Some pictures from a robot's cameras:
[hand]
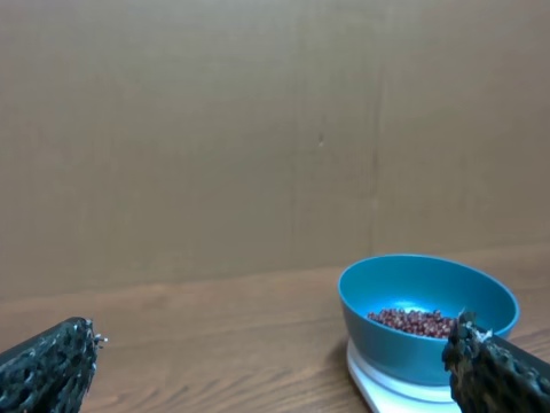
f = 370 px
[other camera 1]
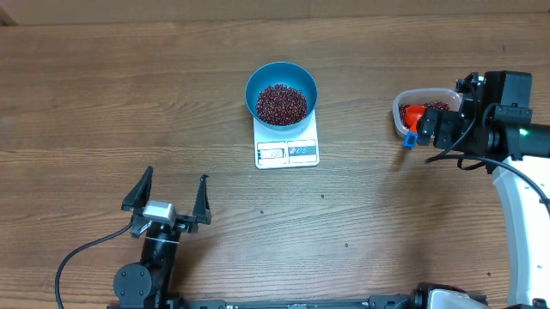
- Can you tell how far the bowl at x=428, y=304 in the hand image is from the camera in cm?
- 44.0cm.
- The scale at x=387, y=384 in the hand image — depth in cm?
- 34.4cm.
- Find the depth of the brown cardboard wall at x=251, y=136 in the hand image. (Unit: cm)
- 59.3cm.
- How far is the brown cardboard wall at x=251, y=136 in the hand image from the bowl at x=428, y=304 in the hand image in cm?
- 35.2cm.
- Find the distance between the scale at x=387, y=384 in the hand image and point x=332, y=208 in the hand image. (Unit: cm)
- 34.9cm.
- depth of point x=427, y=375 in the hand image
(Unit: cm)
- 31.7cm.
